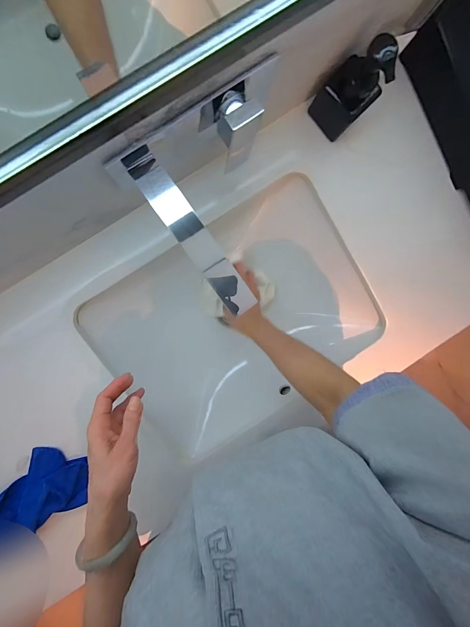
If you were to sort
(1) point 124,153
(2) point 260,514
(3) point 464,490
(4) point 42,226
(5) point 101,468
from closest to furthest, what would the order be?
(3) point 464,490 < (2) point 260,514 < (1) point 124,153 < (5) point 101,468 < (4) point 42,226

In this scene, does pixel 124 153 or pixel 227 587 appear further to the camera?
pixel 124 153

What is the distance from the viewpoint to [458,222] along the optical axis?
520mm

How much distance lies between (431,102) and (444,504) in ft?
1.94

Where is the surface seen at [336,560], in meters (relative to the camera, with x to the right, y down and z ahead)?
(0.067, 0.162, 0.185)

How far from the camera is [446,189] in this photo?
1.683 feet

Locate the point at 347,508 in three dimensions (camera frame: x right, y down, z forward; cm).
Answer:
(8.7, 15.2, 21.9)

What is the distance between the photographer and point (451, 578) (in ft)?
0.47

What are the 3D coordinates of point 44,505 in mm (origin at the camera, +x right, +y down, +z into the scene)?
(-315, 316, 465)

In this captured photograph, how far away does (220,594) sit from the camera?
173mm

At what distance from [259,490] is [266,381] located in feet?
1.10

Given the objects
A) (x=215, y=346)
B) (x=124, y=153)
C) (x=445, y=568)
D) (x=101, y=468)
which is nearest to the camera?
(x=445, y=568)

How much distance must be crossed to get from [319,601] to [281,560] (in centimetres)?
3.4

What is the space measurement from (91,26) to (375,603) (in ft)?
2.12

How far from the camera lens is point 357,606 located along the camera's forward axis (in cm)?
16.2

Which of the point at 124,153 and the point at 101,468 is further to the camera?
the point at 101,468

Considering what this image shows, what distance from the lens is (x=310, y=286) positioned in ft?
1.92

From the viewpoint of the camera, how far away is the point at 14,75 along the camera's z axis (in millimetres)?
466

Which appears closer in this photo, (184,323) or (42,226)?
(42,226)

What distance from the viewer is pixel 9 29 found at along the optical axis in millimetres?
424

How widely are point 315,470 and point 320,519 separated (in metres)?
0.05

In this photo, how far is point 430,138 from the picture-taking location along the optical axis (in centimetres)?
49.9

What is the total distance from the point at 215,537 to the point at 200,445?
1.055 ft
